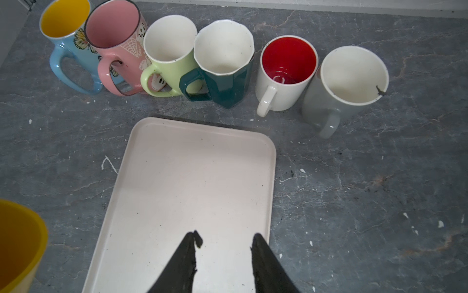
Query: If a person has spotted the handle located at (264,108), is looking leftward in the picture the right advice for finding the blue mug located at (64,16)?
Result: yes
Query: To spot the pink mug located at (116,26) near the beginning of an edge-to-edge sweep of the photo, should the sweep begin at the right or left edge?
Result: left
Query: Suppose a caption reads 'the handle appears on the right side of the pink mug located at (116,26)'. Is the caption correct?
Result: yes
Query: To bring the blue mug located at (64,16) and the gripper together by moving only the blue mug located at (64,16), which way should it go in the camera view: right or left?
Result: right
